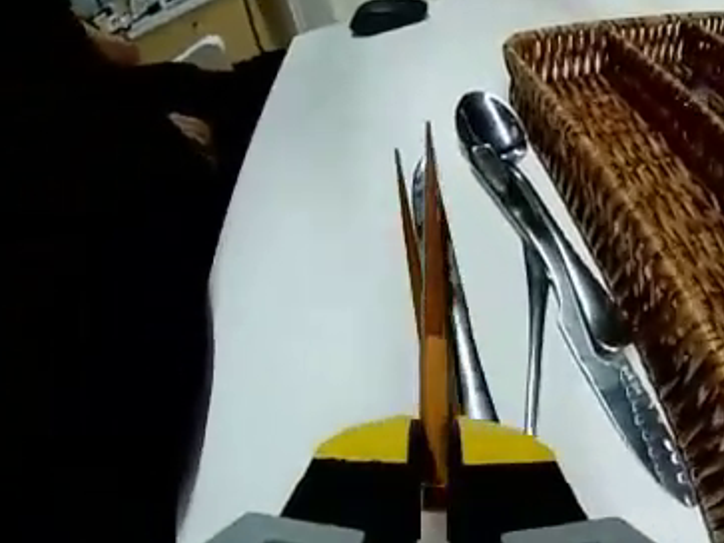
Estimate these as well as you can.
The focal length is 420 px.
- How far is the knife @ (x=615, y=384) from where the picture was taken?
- 14.6 cm
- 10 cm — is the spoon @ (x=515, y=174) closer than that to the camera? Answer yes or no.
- no
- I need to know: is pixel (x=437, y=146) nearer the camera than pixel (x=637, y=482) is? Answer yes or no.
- no
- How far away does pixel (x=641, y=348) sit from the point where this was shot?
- 14.7 cm
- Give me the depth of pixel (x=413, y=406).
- 17.3 cm
